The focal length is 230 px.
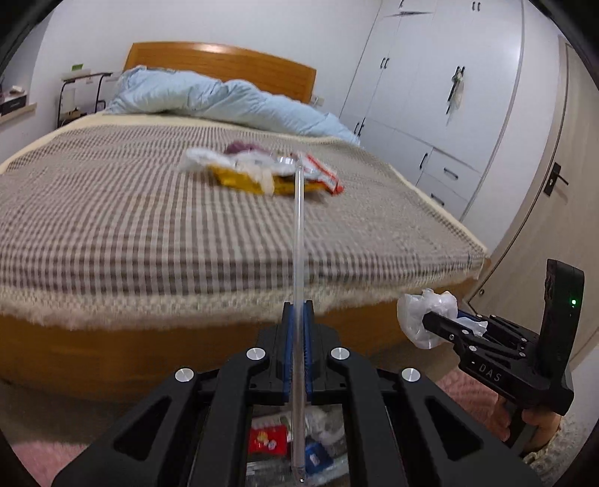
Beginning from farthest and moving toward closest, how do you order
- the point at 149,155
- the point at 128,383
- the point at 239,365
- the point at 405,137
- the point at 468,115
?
the point at 405,137
the point at 468,115
the point at 149,155
the point at 128,383
the point at 239,365

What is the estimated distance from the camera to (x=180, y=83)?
2.738 ft

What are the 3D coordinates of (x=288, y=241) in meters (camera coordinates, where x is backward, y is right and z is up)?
(-0.268, -0.009, 0.012)

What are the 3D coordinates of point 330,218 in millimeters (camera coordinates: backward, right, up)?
(-353, 53, 53)

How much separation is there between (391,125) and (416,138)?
302mm

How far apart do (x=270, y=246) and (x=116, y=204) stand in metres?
0.203

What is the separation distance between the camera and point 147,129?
0.562 metres

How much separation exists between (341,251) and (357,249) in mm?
32

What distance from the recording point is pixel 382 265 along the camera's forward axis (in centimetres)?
32.3

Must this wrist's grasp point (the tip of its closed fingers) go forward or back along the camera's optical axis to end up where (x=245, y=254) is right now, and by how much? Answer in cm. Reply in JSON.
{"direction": "forward", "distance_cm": 10.5}

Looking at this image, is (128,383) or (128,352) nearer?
(128,352)

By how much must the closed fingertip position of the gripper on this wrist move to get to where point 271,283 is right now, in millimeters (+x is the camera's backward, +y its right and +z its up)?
(-115, -26, 1)

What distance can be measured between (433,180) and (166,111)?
1680 mm

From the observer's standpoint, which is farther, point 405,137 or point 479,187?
point 405,137

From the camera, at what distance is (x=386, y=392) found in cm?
6.3

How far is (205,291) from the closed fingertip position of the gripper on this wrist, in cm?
12.1

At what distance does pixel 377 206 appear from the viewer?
52.9 cm

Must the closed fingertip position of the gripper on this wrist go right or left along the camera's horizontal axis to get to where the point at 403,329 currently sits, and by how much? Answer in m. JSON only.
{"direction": "right", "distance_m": 0.100}

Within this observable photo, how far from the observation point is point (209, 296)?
21.4 cm

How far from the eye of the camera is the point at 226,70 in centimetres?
145.3

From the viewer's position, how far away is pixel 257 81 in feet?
5.294

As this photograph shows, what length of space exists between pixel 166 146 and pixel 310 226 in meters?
0.438

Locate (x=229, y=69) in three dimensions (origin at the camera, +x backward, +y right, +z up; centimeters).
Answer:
(-145.2, -56.9, 156.5)

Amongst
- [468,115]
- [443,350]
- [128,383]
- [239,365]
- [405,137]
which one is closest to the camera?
[239,365]

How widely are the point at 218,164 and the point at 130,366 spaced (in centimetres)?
31.6

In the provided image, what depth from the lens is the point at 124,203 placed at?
0.730 ft

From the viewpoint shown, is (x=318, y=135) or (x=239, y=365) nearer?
(x=239, y=365)
